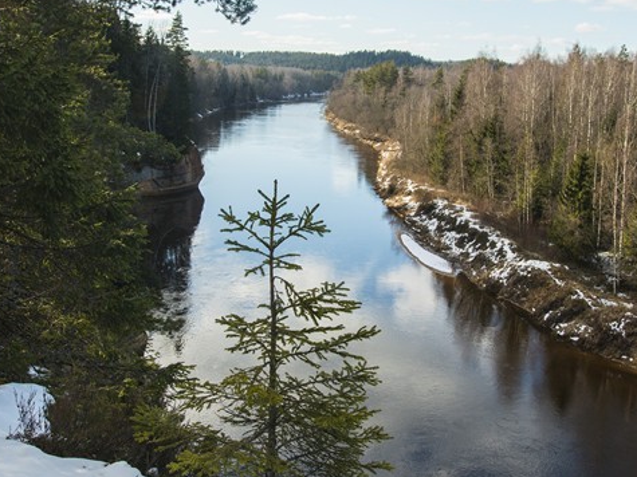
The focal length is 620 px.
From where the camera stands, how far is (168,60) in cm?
5078

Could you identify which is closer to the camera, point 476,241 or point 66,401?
point 66,401

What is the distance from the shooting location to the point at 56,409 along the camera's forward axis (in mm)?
8169

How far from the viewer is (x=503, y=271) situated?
1187 inches

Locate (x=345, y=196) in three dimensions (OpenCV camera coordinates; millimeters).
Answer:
(2103, -3274, 47951)

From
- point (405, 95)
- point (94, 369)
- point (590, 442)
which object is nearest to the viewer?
point (94, 369)

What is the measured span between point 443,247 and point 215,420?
2245cm

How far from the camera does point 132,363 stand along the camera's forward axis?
33.3ft

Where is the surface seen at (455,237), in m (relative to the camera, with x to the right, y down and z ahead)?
(8.20, -0.05, 37.04)

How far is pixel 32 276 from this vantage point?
9.73 metres

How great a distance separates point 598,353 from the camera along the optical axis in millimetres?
23158

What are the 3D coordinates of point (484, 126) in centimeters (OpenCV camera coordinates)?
(1160, -780, 4269)

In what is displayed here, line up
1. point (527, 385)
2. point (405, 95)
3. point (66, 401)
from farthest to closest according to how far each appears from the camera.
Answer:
point (405, 95), point (527, 385), point (66, 401)

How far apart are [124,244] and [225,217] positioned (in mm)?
4627

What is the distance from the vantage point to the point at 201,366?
20.2 metres

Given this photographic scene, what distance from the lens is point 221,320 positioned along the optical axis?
5870 mm

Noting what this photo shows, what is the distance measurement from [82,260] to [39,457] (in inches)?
139

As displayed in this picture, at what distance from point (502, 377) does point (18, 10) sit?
58.4ft

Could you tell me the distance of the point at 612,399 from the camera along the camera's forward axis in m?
20.0

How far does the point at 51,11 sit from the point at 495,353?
18134 mm

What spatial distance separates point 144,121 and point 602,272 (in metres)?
34.0

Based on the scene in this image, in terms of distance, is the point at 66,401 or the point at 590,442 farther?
the point at 590,442

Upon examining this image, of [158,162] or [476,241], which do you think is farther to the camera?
[158,162]
